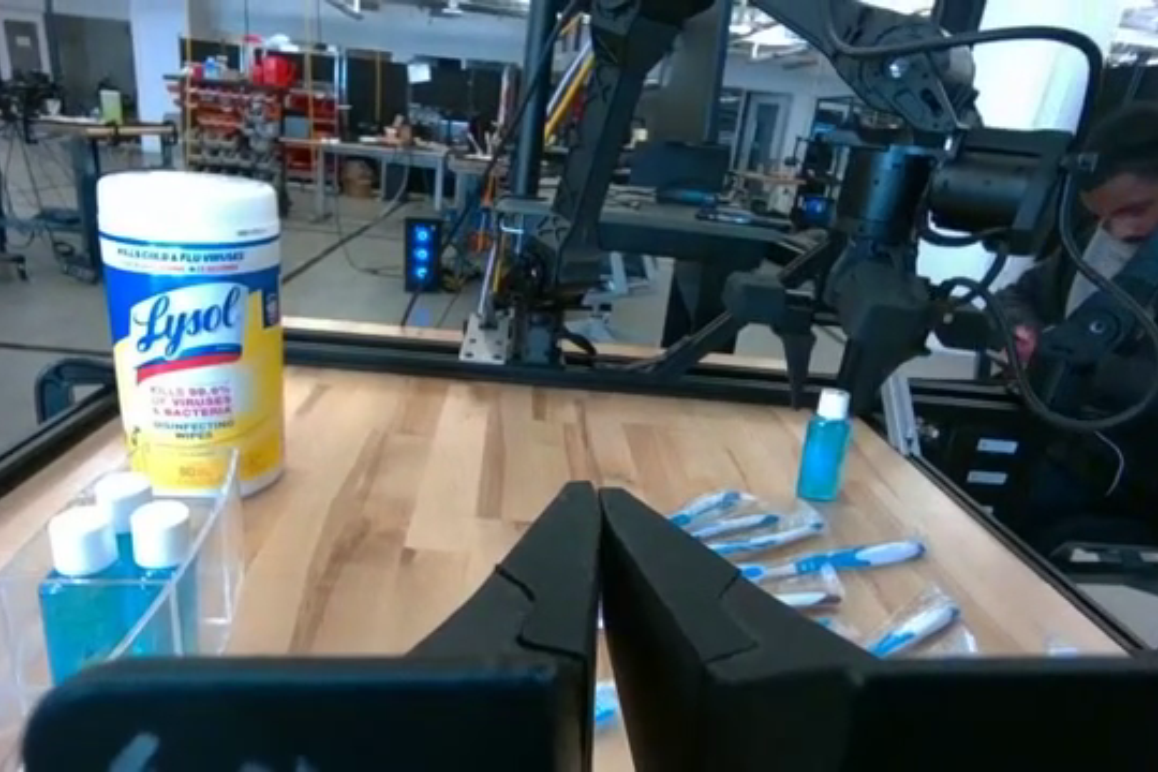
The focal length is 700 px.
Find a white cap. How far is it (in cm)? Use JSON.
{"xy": [82, 537], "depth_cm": 28.4}
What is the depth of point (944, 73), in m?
0.431
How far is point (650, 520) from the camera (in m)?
0.091
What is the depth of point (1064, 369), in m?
0.809
